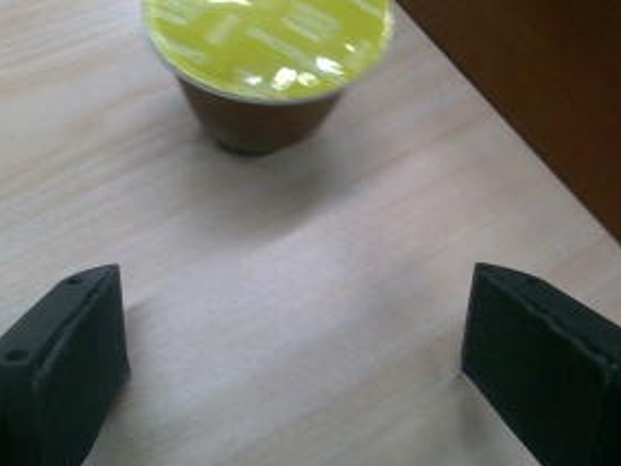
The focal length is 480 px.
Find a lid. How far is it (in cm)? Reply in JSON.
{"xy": [267, 49], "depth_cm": 8.9}
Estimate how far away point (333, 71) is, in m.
0.09
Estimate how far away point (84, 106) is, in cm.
13.8
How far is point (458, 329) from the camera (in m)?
0.12
